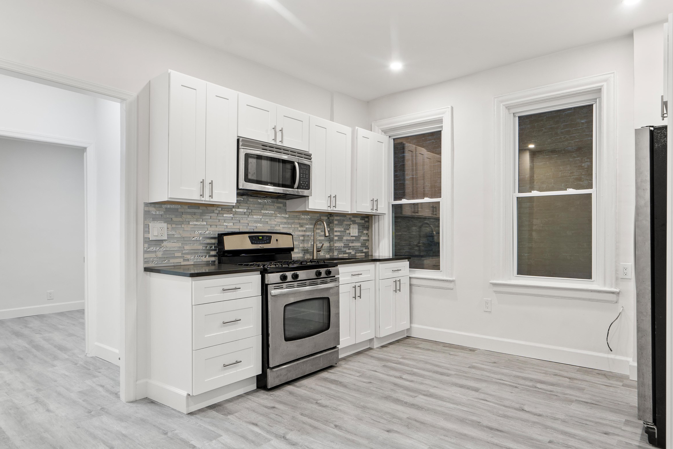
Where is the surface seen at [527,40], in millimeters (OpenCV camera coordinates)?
(1563, -1501, 3407)

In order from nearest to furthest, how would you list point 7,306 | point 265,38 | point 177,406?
point 177,406, point 265,38, point 7,306

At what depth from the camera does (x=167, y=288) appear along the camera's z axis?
2929 millimetres

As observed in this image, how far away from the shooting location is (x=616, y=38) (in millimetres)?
3324

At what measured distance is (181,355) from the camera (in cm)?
279

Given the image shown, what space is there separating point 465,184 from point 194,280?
274 centimetres

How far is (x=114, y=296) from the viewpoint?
13.1 ft

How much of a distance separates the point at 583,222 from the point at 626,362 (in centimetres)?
120

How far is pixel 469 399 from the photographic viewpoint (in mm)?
2780

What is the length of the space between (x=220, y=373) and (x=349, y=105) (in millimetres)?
3237

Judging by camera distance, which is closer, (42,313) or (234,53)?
(234,53)

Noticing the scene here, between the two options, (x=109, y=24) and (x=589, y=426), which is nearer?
(x=589, y=426)

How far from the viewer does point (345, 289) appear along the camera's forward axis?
148 inches

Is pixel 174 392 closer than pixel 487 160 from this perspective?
Yes

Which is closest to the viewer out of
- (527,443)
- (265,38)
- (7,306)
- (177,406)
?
(527,443)

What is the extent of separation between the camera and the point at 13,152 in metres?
6.17

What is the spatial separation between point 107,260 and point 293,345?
207cm

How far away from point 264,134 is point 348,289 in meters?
1.50

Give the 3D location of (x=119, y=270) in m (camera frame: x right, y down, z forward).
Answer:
(-1.67, 0.37, 3.43)

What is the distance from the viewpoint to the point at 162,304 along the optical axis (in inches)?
117

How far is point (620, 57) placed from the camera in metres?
3.31

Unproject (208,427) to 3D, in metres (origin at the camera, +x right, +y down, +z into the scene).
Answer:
(-0.75, 1.19, 2.51)

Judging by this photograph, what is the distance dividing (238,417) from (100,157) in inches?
117
